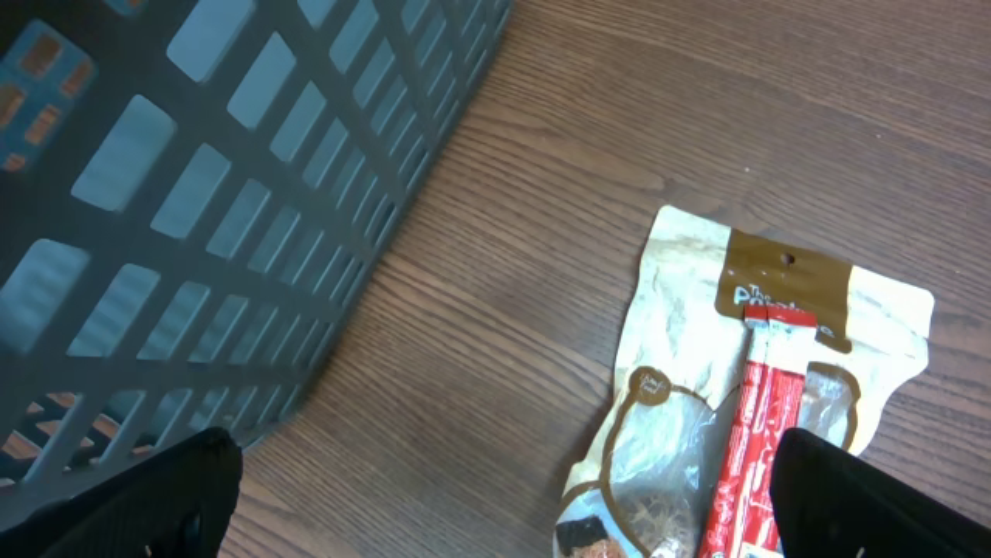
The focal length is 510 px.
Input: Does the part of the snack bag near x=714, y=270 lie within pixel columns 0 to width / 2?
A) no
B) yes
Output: A
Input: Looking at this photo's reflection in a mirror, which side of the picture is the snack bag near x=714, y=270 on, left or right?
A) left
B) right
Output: A
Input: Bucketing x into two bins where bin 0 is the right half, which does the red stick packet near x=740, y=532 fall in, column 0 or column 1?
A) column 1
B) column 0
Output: B
